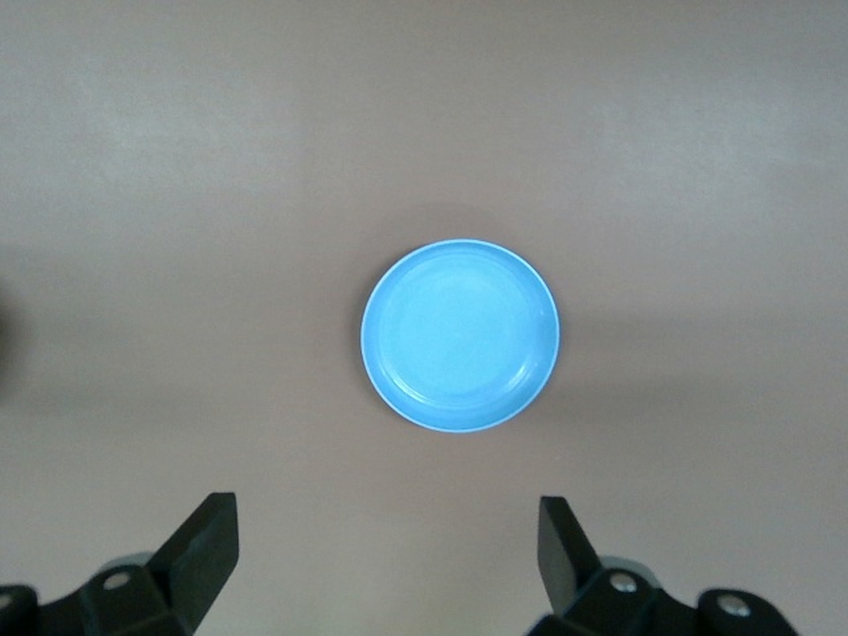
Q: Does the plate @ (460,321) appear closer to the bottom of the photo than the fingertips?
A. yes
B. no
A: B.
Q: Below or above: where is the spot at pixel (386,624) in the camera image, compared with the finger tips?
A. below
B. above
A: A.
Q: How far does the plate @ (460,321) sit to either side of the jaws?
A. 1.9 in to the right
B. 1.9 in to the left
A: A.
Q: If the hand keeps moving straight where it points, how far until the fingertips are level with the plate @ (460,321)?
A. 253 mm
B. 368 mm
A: B.
